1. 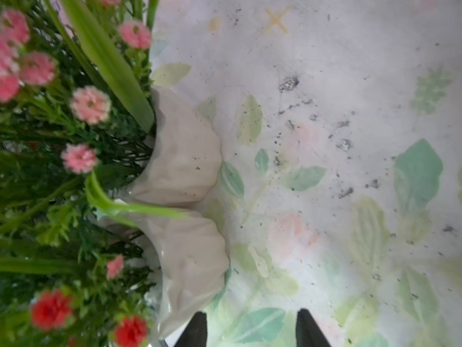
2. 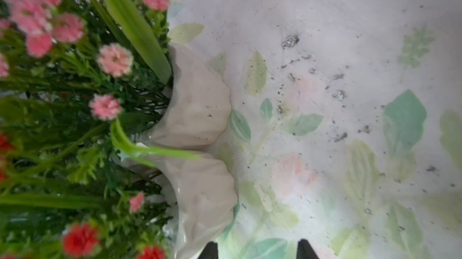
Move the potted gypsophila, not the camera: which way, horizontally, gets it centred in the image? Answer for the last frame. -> Right
